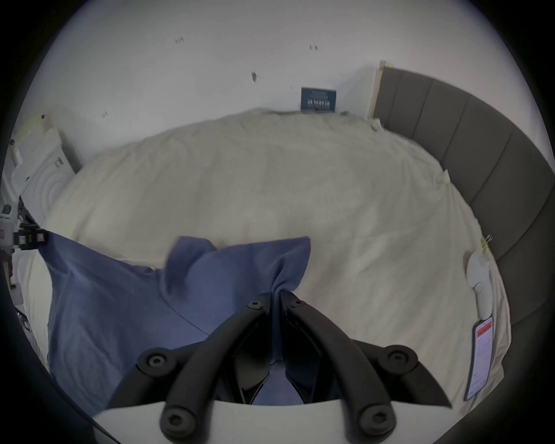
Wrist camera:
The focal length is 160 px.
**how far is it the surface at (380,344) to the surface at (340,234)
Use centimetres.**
15.8

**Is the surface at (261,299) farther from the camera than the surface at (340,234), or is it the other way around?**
surface at (340,234)

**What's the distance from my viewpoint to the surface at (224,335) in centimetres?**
5.8

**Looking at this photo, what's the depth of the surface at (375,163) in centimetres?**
32.9

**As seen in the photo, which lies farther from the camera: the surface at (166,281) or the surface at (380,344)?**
surface at (166,281)

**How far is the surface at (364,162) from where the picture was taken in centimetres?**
33.3

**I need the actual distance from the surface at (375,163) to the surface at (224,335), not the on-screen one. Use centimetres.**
41.8

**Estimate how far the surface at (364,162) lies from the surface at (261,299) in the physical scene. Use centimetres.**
37.1

